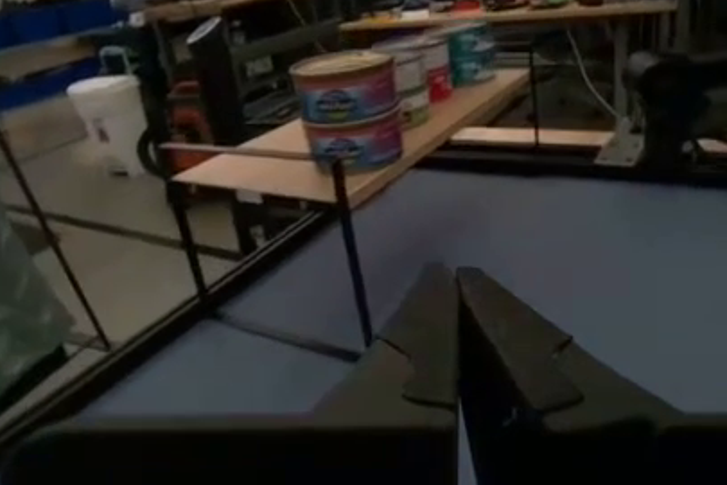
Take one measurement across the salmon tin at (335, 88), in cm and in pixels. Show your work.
Real span ≈ 7.6 cm
Edges: (299, 93), (393, 82)
Apparent span = sqrt((393 - 299)^2 + (93 - 82)^2) = 95 px
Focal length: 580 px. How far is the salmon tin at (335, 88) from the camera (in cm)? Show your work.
Depth = focal length * real span / apparent span = 580 * 7.6 / 95 = 46.4 cm
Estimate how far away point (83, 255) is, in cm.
275.3
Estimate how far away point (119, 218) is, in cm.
315.0
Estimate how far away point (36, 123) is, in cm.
485.5
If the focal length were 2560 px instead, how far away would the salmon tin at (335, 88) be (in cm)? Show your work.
Depth = focal length * real span / apparent span = 2560 * 7.6 / 95 = 204.8 cm
